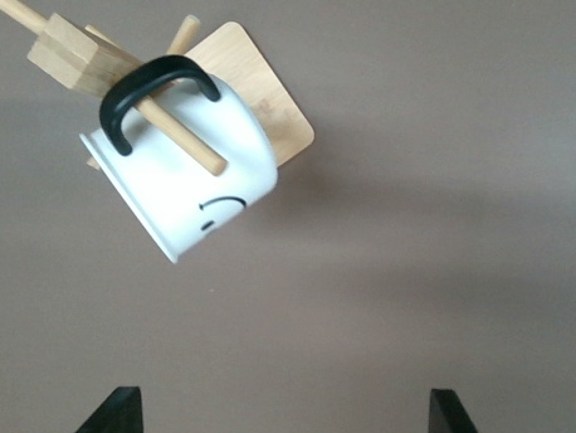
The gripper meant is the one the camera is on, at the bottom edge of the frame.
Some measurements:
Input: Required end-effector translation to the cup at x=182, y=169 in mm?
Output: It needs 65mm to the left, 87mm up and 116mm forward.
